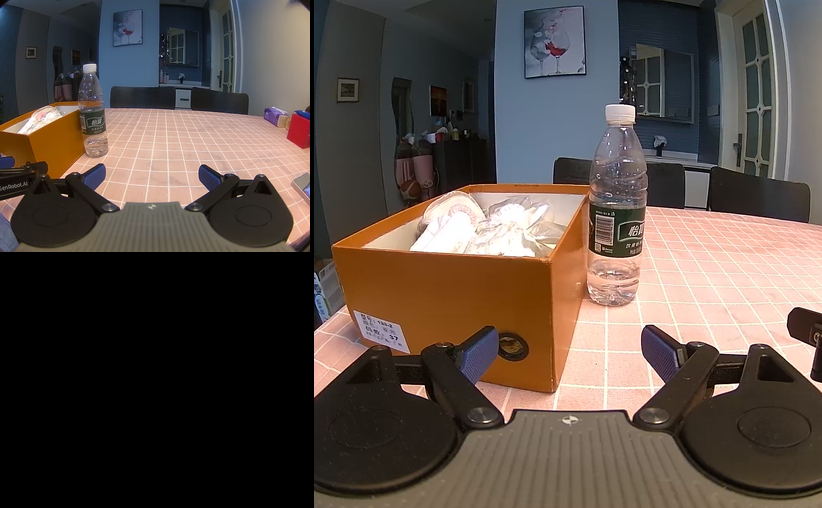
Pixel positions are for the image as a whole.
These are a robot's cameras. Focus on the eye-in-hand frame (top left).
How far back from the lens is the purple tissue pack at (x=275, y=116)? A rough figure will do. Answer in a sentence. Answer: The purple tissue pack at (x=275, y=116) sits about 0.60 m away.
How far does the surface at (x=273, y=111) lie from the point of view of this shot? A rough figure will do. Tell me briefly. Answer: About 0.62 m from the camera.
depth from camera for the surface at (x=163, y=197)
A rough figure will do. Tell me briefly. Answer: Maybe 0.21 m.
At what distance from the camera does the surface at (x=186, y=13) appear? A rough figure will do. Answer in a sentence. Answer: It's roughly 1.88 m from the lens.
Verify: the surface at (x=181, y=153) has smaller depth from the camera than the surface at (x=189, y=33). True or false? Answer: True.
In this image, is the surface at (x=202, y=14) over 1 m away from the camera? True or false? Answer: True.
